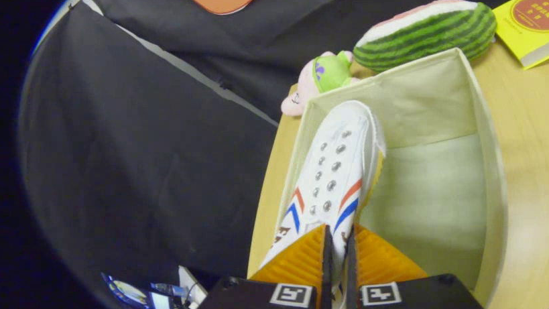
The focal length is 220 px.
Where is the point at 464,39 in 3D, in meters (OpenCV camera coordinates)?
(0.288, -0.216, 0.193)

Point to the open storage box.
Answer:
(491,183)

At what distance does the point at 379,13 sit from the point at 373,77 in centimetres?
45.1

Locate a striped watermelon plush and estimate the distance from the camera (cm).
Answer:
(430, 32), 21.6 cm

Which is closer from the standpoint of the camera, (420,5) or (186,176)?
(420,5)

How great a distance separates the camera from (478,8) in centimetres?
14.5

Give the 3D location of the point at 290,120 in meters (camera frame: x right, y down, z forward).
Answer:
(0.044, -0.110, 0.602)

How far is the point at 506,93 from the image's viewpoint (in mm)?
176

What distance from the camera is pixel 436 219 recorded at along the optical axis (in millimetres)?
202

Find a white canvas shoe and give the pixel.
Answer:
[333,169]

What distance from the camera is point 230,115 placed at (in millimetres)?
924

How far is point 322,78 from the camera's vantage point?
392mm

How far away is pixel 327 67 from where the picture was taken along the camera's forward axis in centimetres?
39.1

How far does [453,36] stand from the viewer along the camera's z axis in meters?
0.200

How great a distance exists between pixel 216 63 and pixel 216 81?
0.118 meters

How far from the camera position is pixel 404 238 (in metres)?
0.224

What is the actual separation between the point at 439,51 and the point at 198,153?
0.891 metres

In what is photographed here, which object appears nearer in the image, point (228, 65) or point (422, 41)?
point (422, 41)

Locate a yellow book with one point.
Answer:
(541, 23)

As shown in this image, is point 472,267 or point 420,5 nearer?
point 472,267

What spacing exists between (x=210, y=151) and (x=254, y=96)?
339 millimetres
